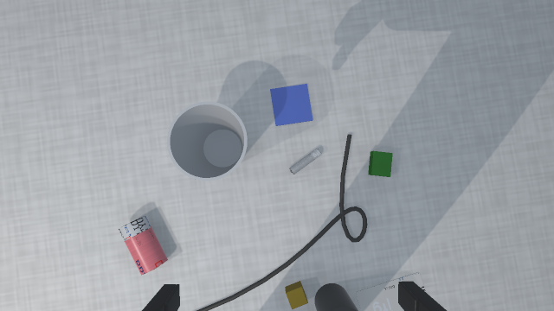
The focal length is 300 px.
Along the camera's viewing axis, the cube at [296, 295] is 364 millimeters out.
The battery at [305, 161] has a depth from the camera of 383 millimeters.
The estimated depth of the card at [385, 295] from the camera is 385 millimeters.
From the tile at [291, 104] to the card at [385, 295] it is 271 millimeters.
